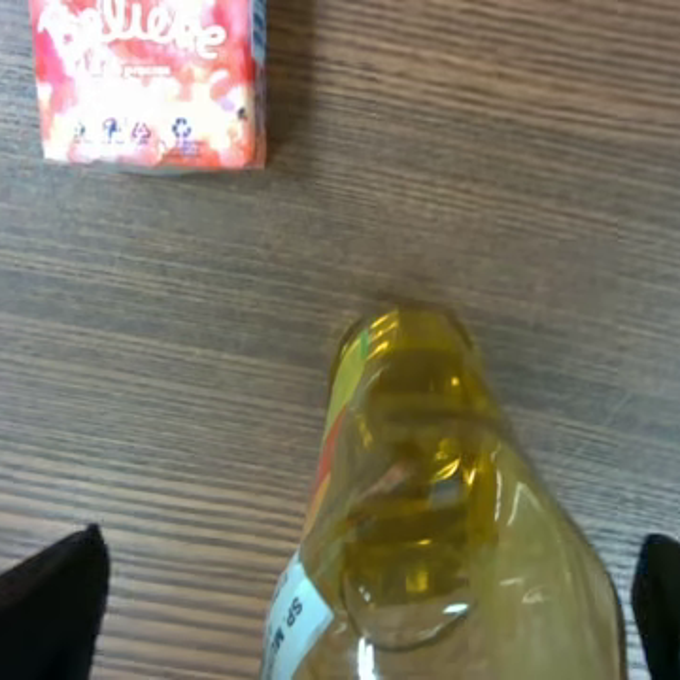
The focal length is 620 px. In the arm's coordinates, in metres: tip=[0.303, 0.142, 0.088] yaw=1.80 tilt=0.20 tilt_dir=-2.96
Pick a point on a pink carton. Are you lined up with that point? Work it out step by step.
Pink carton: at (152, 85)
Spot straight below the gripper: (368, 377)
Gap right in the picture ≈ -0.053 m
Gap up in the picture ≈ 0.081 m
Picture right, in the arm's axes = (cos(yaw), sin(yaw)) = (cos(1.80), sin(1.80)) = (-0.227, 0.974)
Picture up, in the arm's axes = (-sin(yaw), cos(yaw)) = (-0.974, -0.227)
Move = gap right × picture right + gap up × picture up = -0.053 × (-0.227, 0.974) + 0.081 × (-0.974, -0.227) = (-0.067, -0.070) m
New position = tip + move = (0.303, 0.142) + (-0.067, -0.070) = (0.236, 0.072) m
Length of the move = √((-0.067)² + (-0.070)²) = 0.097 m
Lined up (within 0.02 m)? 0.097 ≥ 0.02, so no
